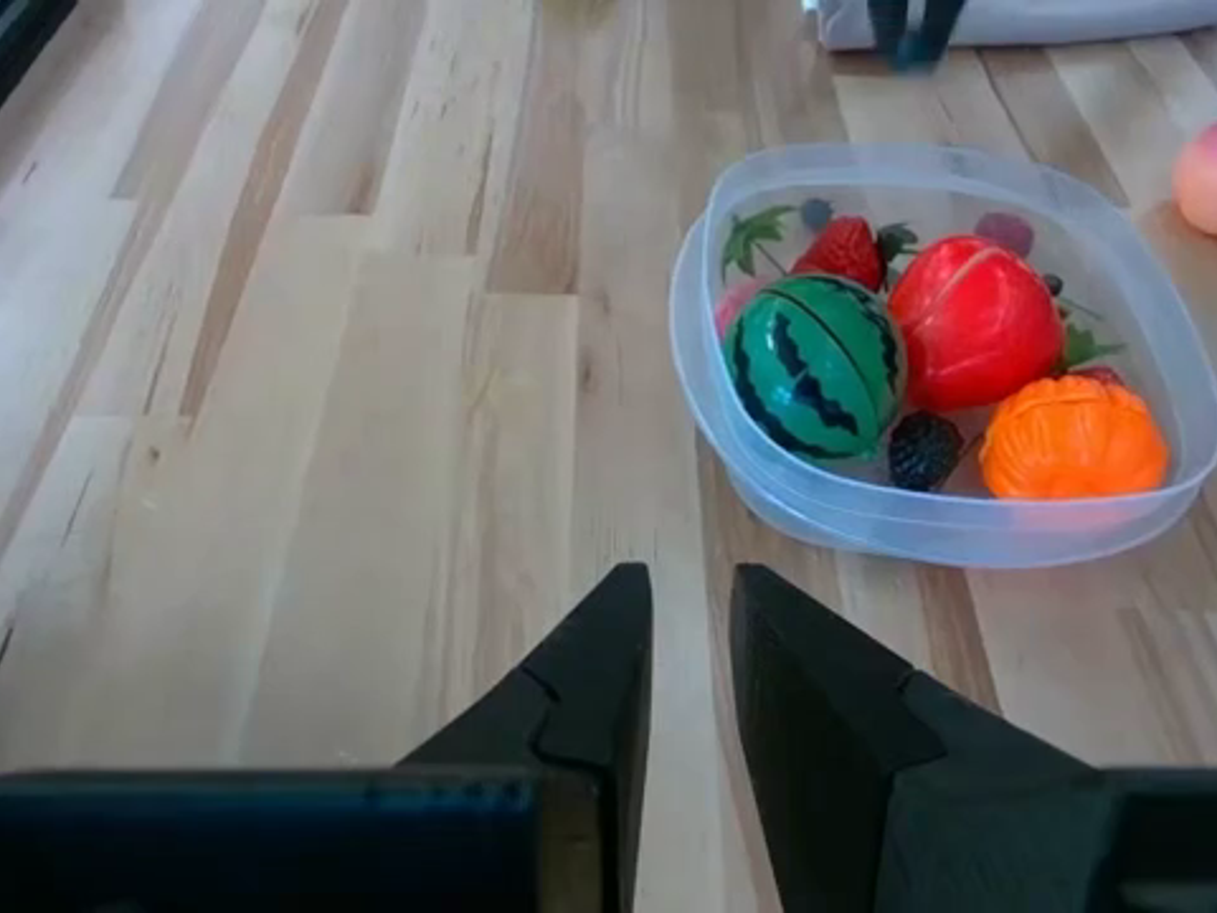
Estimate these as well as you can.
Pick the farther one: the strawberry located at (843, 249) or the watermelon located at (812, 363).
the strawberry
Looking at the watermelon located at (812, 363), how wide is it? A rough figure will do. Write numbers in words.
five centimetres
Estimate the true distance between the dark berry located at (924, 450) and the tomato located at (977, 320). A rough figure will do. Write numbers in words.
four centimetres
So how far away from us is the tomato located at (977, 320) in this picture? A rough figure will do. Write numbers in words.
twenty-five centimetres
